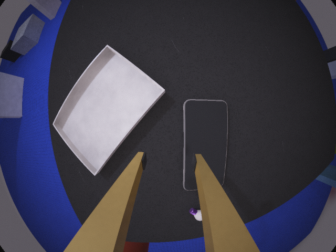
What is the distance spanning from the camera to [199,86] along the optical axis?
0.21 metres

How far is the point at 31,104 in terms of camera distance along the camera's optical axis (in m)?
0.97

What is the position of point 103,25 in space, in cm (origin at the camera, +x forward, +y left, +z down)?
(19.9, 14.6, -22.8)

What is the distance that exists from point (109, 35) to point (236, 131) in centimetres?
31.9

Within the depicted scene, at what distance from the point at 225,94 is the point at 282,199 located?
0.35 m

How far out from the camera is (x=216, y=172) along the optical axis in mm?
206

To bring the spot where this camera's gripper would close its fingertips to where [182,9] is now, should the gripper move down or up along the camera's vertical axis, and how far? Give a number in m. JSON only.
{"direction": "up", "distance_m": 0.292}

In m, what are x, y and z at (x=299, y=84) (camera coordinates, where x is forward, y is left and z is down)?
(0.205, -0.362, -0.114)

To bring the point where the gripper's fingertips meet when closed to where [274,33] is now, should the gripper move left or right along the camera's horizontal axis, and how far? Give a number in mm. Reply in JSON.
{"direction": "right", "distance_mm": 292}

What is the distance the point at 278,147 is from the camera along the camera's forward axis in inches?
8.37

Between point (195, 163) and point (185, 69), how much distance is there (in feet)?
0.52

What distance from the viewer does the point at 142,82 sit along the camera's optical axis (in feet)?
0.67

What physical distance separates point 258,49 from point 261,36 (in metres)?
0.05

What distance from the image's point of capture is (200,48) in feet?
0.67

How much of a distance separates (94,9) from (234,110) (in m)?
0.42

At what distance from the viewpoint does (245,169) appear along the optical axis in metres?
0.21

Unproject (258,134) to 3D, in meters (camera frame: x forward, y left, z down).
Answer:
(0.211, -0.180, 0.016)

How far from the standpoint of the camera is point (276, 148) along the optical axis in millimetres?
213

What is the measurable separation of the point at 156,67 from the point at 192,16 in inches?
5.78

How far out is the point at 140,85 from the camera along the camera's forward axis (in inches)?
8.02

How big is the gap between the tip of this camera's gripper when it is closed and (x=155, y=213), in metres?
0.17

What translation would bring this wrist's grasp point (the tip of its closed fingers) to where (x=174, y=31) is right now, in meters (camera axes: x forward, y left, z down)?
(0.064, -0.011, -0.217)
